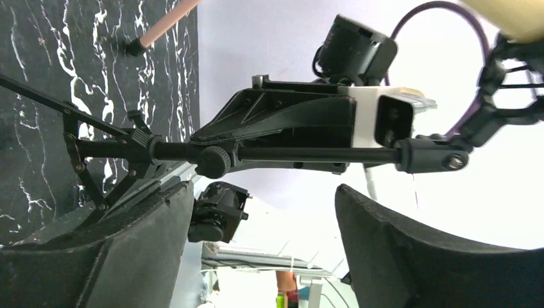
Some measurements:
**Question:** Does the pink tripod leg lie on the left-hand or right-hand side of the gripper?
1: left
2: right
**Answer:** 1

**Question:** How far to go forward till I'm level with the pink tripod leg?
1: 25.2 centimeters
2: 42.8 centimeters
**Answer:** 1

